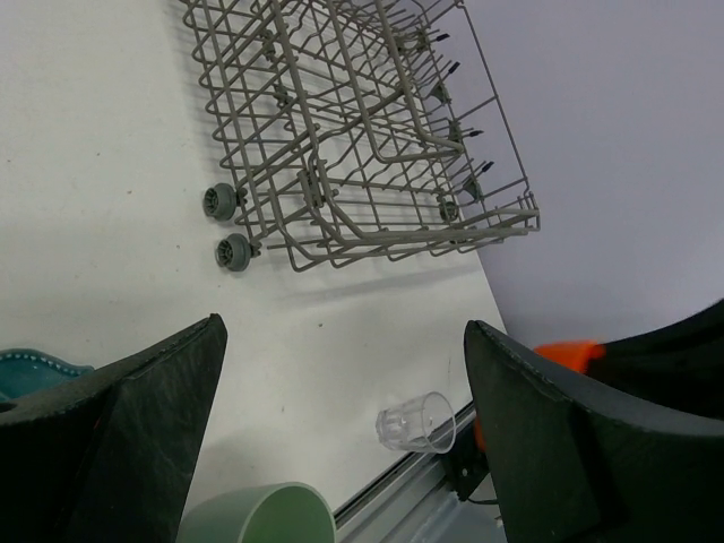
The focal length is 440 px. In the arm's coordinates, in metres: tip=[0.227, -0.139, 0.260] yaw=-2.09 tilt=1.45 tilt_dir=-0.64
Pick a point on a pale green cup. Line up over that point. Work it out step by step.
Pale green cup: pixel (287, 511)
Going straight down, the gripper lands at: (89, 422)
Gap right in the picture ≈ 0.119 m
Gap up in the picture ≈ -0.051 m
Picture right, in the arm's axes = (cos(yaw), sin(yaw)) = (cos(-2.09), sin(-2.09)) = (-0.496, -0.868)
Picture up, in the arm's axes = (-sin(yaw), cos(yaw)) = (0.868, -0.496)
Move = gap right * picture right + gap up * picture up = 0.119 * (-0.496, -0.868) + (-0.051) * (0.868, -0.496) = (-0.103, -0.078) m
New position = tip + move = (0.227, -0.139) + (-0.103, -0.078) = (0.124, -0.217) m
Length of the move = sqrt((-0.103)^2 + (-0.078)^2) = 0.129 m
Lined up before the move (within 0.02 m)? 0.129 >= 0.02, so no
